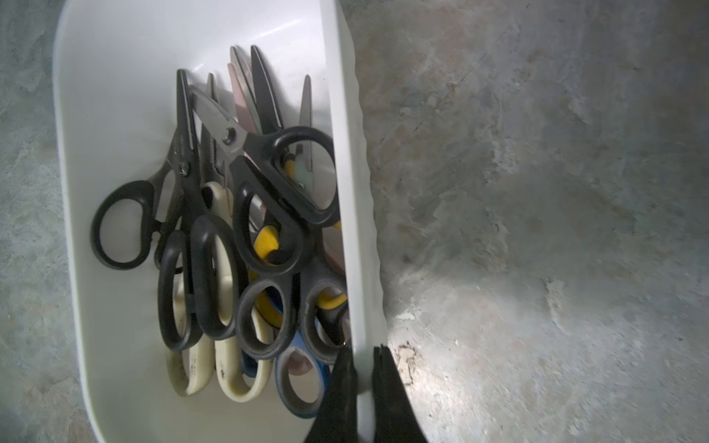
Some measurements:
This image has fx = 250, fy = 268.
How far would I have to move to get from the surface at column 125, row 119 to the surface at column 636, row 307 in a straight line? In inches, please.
Approximately 12.2 in.
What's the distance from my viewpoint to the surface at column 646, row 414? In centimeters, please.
12.5 cm from the camera.
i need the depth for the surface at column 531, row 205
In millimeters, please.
Somewhere near 135 mm.
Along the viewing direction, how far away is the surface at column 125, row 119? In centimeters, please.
About 16.1 cm.
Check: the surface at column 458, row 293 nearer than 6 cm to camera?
no
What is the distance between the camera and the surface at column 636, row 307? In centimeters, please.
It's about 12.5 cm away.
